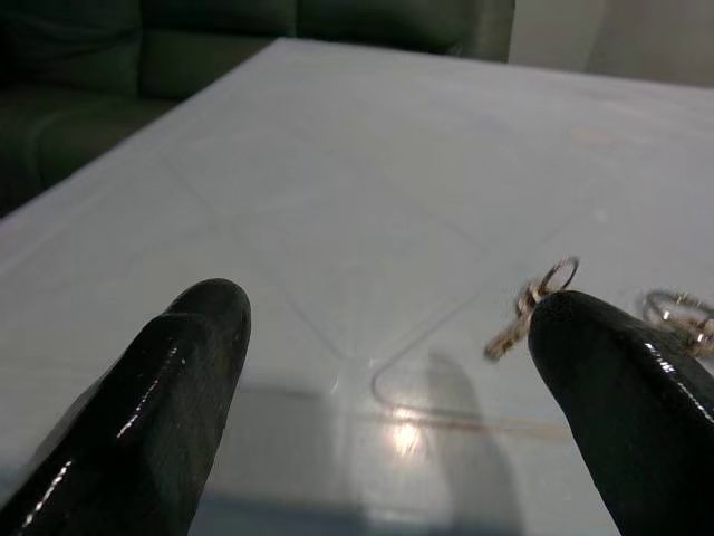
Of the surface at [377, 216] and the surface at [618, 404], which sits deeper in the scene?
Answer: the surface at [377, 216]
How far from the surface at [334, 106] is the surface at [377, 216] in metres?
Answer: 0.230 m
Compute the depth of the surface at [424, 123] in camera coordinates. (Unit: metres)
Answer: 0.432 m
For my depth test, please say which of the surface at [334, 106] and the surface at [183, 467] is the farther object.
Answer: the surface at [334, 106]
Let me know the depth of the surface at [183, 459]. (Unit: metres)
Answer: 0.068 m
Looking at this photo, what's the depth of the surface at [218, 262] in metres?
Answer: 0.211 m
